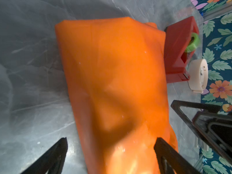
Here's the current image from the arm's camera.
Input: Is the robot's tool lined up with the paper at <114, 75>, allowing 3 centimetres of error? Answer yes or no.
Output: no
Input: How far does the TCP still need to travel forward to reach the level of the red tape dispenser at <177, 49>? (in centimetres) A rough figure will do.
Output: about 19 centimetres
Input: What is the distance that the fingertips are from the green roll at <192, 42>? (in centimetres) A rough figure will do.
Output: about 29 centimetres
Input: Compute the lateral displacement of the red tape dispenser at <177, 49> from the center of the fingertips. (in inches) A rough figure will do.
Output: right 6 inches
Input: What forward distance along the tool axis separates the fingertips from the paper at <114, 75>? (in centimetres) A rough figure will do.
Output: about 3 centimetres
